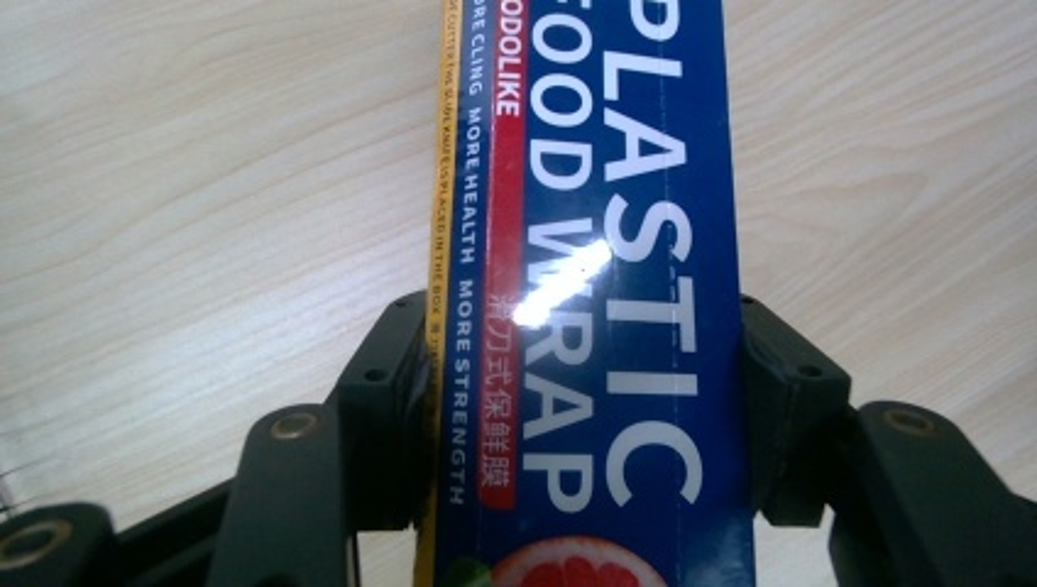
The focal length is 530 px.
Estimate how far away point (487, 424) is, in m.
0.080
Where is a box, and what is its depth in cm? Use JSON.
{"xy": [593, 490], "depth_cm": 7.9}
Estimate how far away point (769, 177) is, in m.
0.237
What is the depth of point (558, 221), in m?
0.088
